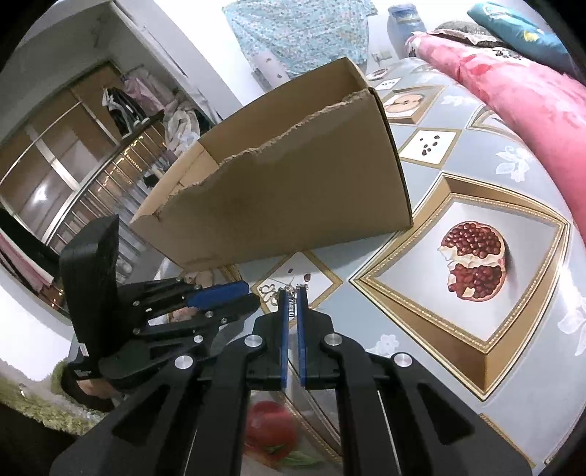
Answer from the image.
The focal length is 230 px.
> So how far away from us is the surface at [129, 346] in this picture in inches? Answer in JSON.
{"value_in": 4.4}
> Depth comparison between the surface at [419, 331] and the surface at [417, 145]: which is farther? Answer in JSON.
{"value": "surface at [417, 145]"}
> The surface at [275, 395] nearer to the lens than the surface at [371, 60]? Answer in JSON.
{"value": true}
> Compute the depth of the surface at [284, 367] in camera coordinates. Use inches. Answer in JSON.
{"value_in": 2.8}
